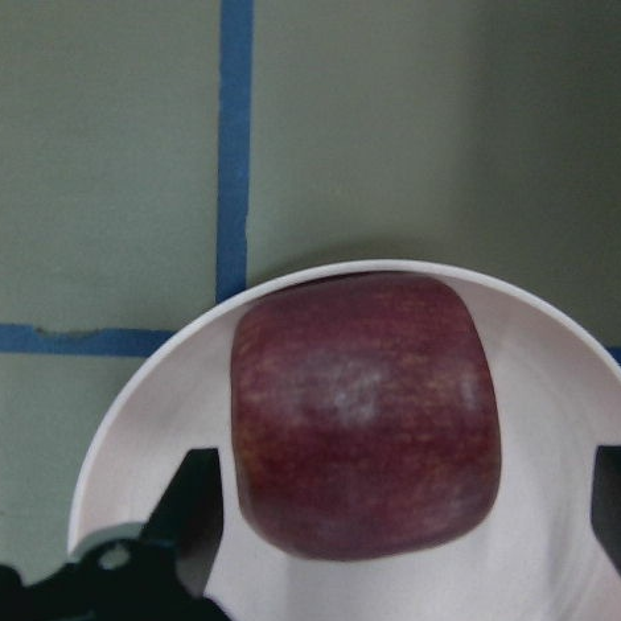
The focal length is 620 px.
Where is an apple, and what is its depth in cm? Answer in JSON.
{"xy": [366, 428], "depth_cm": 13.4}
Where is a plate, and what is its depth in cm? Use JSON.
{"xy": [530, 571], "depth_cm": 23.5}
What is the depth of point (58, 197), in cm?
19.4
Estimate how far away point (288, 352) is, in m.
0.14
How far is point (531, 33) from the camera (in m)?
0.19
